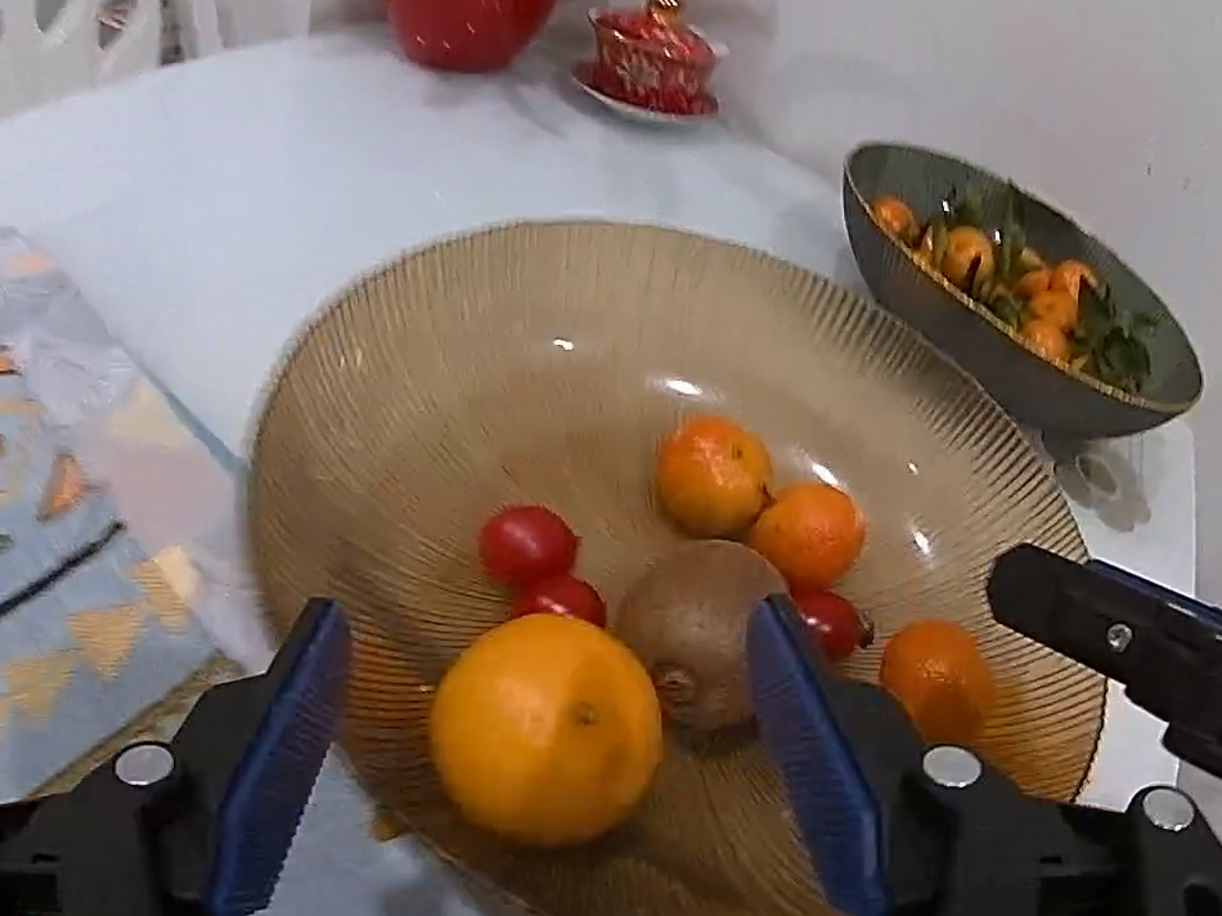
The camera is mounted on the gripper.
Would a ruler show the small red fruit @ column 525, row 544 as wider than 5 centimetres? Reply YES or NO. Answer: NO
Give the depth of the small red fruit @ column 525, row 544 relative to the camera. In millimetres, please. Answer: 251 millimetres
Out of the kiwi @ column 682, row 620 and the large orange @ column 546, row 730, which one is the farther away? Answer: The kiwi
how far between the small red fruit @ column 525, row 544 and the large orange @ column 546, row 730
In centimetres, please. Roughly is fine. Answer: 10 centimetres
